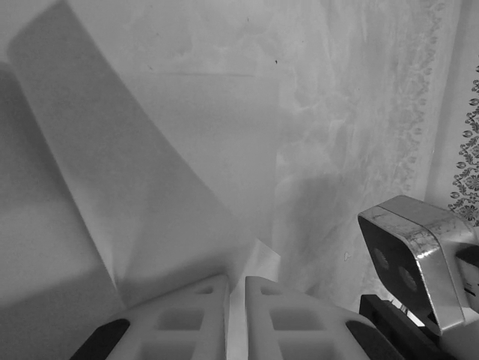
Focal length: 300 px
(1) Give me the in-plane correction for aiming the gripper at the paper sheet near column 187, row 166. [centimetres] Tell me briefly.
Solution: Just 1.3 cm to the left and 4.3 cm up.
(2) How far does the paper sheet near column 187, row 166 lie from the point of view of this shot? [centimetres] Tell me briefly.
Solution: The camera is 7.5 cm from the paper sheet near column 187, row 166.
